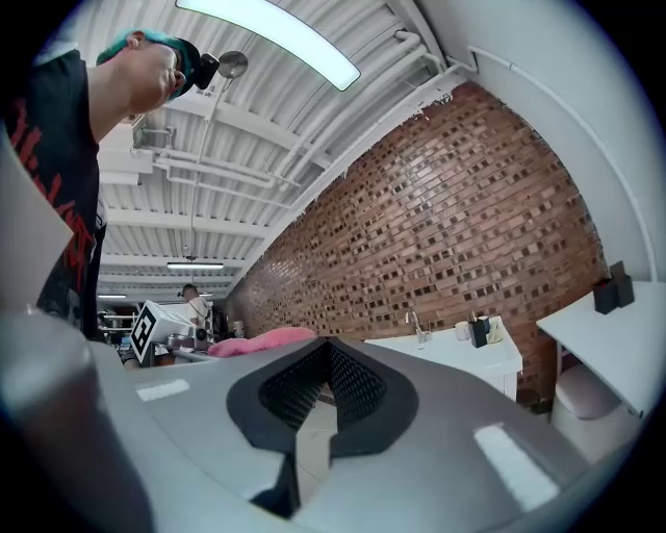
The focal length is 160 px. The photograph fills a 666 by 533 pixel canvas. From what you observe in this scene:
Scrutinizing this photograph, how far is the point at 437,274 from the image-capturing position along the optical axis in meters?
0.95

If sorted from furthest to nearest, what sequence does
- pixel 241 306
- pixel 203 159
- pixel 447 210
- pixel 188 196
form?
pixel 241 306, pixel 188 196, pixel 203 159, pixel 447 210

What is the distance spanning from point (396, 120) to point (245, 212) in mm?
2601

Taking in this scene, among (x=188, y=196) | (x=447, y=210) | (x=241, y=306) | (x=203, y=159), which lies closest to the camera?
(x=447, y=210)

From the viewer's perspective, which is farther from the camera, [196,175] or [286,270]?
[286,270]

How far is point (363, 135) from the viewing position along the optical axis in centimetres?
126.4

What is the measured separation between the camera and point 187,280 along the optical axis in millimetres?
3915

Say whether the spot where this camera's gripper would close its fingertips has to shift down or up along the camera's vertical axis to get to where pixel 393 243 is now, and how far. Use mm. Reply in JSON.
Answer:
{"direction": "up", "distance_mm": 183}

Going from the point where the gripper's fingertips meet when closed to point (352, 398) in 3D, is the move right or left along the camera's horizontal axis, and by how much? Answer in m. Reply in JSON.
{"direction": "right", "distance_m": 0.021}

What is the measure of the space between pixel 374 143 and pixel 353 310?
5.467ft

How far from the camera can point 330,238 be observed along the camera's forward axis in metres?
1.72

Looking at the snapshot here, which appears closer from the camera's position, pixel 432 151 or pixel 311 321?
pixel 432 151

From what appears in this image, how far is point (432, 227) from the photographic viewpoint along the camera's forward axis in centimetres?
98.5

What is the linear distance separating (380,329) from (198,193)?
285.3cm

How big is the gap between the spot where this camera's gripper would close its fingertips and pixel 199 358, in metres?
0.15

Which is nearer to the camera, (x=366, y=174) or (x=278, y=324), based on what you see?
(x=366, y=174)

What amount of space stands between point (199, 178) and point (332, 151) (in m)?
1.82

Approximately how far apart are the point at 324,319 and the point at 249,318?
9.244ft

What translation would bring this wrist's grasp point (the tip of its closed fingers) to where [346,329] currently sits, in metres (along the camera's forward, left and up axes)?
(1.364, -0.186, -0.633)

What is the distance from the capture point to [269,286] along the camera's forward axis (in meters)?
2.77

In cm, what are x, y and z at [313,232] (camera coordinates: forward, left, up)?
(192.7, 17.2, 33.1)

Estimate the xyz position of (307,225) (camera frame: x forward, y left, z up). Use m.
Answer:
(2.039, 0.265, 0.448)

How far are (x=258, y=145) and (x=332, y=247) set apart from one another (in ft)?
4.86

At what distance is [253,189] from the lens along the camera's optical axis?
84.39 inches

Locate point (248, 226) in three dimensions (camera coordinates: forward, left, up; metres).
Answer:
(2.834, 1.528, 0.637)

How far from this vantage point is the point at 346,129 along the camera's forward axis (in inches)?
63.13

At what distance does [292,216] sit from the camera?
7.665 ft
